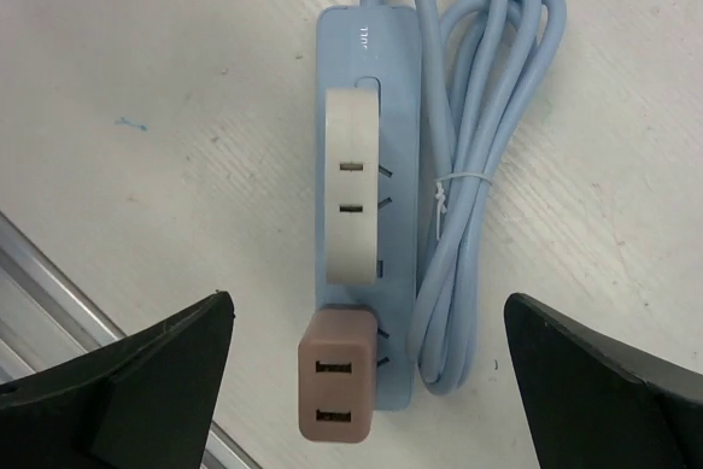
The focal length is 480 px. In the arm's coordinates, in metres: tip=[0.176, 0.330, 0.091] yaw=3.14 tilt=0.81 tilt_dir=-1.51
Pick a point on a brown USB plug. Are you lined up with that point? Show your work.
Brown USB plug: pixel (337, 349)
Where the gripper would land if it went straight down: (378, 281)
Offset right in the picture ~ -0.012 m
Offset up in the picture ~ -0.017 m
Picture right, in the arm's axes = (cos(yaw), sin(yaw)) = (cos(3.14), sin(3.14)) = (-1.000, 0.002)
Picture up, in the arm's axes = (-sin(yaw), cos(yaw)) = (-0.002, -1.000)
Move = offset right * picture right + offset up * picture up = -0.012 * (-1.000, 0.002) + (-0.017) * (-0.002, -1.000) = (0.012, 0.017) m
New position = tip + move = (0.176, 0.330) + (0.012, 0.017) = (0.188, 0.347) m
Distance to move = sqrt(0.012**2 + 0.017**2) = 0.021 m
Lined up (within 0.02 m)? 0.021 >= 0.02, so no
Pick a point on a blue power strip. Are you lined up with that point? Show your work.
Blue power strip: pixel (369, 45)
Where the gripper would land if it went straight down: (378, 281)
Offset right in the picture ~ -0.004 m
Offset up in the picture ~ 0.098 m
Picture right, in the arm's axes = (cos(yaw), sin(yaw)) = (cos(3.14), sin(3.14)) = (-1.000, 0.002)
Picture up, in the arm's axes = (-sin(yaw), cos(yaw)) = (-0.002, -1.000)
Move = offset right * picture right + offset up * picture up = -0.004 * (-1.000, 0.002) + 0.098 * (-0.002, -1.000) = (0.004, -0.098) m
New position = tip + move = (0.176, 0.330) + (0.004, -0.098) = (0.180, 0.232) m
Distance to move = sqrt(0.004**2 + (-0.098)**2) = 0.098 m
Lined up (within 0.02 m)? 0.098 >= 0.02, so no
